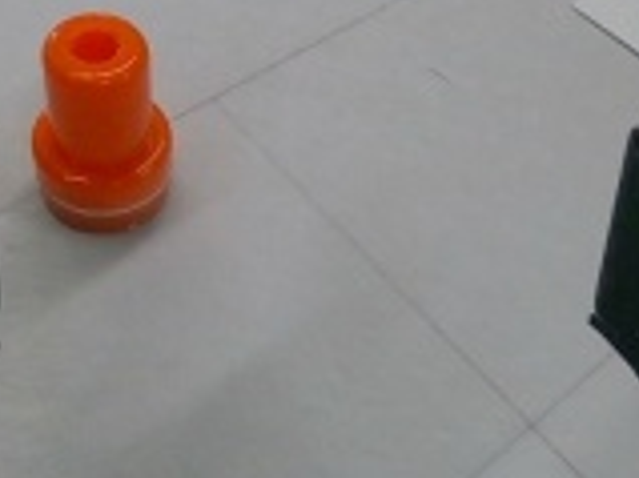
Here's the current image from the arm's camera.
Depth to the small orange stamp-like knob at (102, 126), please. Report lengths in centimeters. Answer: 15 centimeters
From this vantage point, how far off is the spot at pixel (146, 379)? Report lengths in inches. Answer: 6 inches
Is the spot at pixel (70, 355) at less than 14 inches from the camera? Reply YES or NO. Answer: YES
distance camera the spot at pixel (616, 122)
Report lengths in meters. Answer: 0.20 meters
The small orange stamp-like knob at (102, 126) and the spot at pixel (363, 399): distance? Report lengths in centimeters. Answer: 6 centimeters
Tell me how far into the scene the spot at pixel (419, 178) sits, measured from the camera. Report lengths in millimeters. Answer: 181 millimeters
